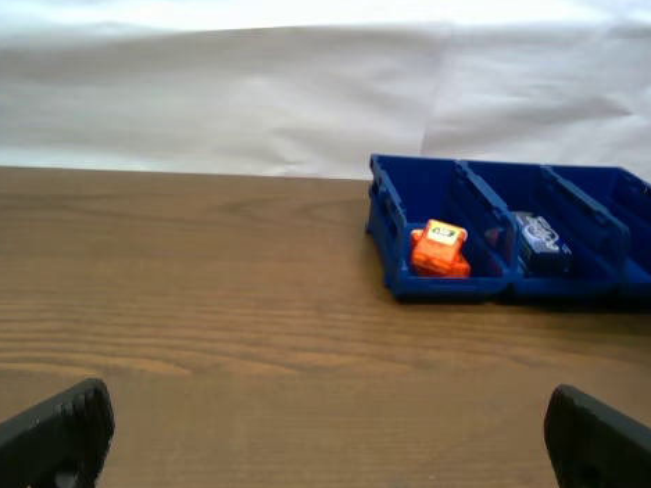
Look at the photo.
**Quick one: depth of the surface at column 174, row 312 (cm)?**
approximately 37 centimeters

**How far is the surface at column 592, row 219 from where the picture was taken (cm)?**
approximately 42 centimeters

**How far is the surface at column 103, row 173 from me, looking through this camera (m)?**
approximately 0.58 meters

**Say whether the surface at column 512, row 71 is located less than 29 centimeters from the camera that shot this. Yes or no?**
no

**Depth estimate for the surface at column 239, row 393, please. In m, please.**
approximately 0.30 meters

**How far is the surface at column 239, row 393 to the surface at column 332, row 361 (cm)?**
approximately 7 centimeters

